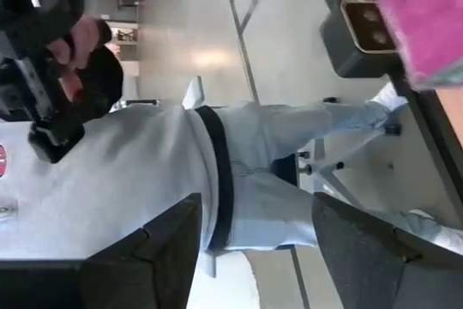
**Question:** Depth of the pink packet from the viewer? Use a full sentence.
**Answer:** The distance between the lens and the pink packet is 61 millimeters.

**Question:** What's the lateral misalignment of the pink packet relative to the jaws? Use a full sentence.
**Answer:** In the left-right direction, the pink packet is displaced from the claw by 38 millimeters to the right.

